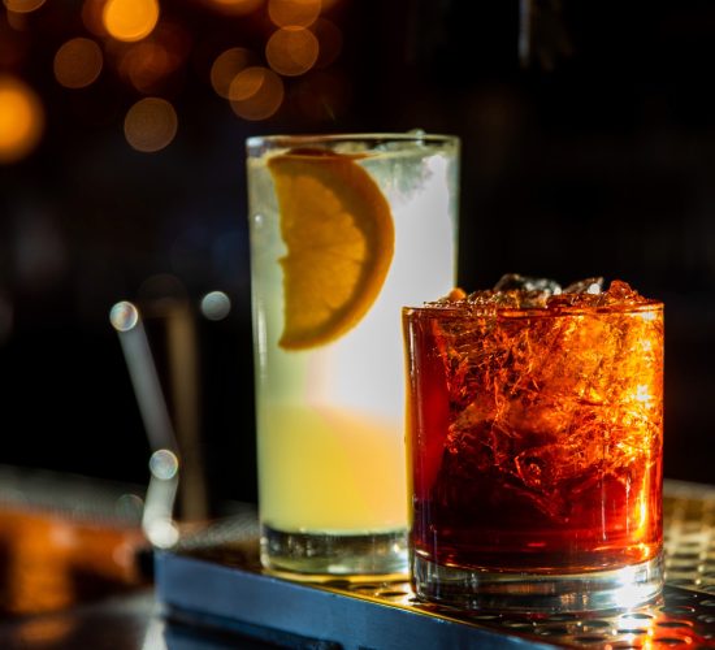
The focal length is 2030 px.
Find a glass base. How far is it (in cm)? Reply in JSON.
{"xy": [538, 586], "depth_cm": 61.3}
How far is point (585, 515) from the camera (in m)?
0.615
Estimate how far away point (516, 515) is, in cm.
61.5
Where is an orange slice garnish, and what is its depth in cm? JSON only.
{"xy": [328, 243], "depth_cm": 67.6}
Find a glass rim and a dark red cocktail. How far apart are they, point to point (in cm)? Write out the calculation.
Glass rim: at (527, 311), depth ≈ 60.7 cm
Dark red cocktail: at (534, 442), depth ≈ 61.0 cm
Gap in the image plane ≈ 3.9 cm
Depth gap = 61.0 - 60.7 = 0.3 cm
Straight-line distance = sqrt(gap in the image plane^2 + depth gap^2) = sqrt(3.9^2 + 0.3^2) = 3.9 cm
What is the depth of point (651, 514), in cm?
62.9
